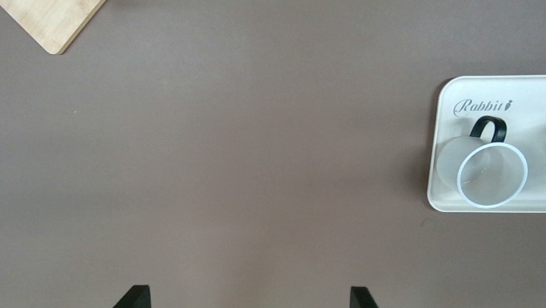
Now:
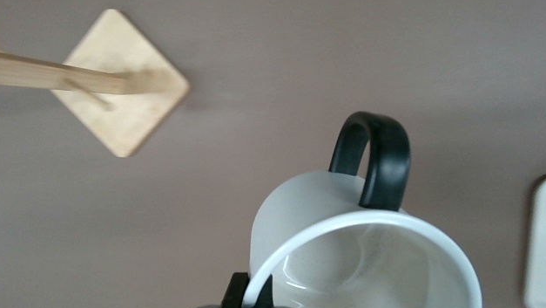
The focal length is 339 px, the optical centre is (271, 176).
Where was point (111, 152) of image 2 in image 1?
[42, 48]
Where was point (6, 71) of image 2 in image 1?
out of view
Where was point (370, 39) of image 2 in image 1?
out of view
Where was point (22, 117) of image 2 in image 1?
out of view
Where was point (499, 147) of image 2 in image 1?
[409, 52]
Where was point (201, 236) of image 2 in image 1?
[134, 136]
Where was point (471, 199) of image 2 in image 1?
[383, 102]
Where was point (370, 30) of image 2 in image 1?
out of view
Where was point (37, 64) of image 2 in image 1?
out of view
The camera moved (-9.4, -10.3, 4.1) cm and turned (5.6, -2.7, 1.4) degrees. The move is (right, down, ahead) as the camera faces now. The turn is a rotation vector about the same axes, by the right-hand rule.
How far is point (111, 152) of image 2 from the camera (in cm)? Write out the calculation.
Same point in image 1: (42, 48)
Lens distortion: small
Without the rotation = (42, 48) rotated by (-5.6, 2.7, -1.4) degrees = (68, 93)
Disparity in y = 93 - 152 = -59 px
Pixels from centre = 93 - 176 = -83 px
Depth = (focal length · move down - pixels from centre · move ahead) / disparity = (339 · (-10.3) - (-83) · 4.1) / (-59) = (-3491.7 - (-340.3)) / (-59) = -3151.4 / (-59) = 53.4 cm
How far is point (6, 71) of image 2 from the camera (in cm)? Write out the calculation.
Same point in image 1: out of view, so can't triangulate
Depth ≈ 29.7 cm
